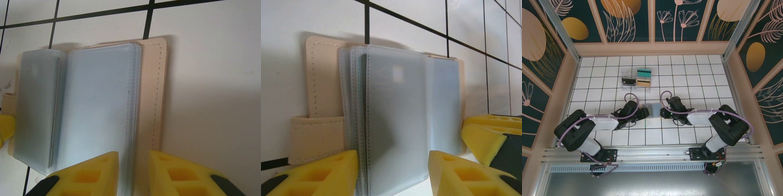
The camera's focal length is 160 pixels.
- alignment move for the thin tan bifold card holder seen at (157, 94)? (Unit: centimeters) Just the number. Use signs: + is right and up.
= 1.4, 3.4
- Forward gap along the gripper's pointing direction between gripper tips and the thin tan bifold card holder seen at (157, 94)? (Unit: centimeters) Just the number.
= 1.6
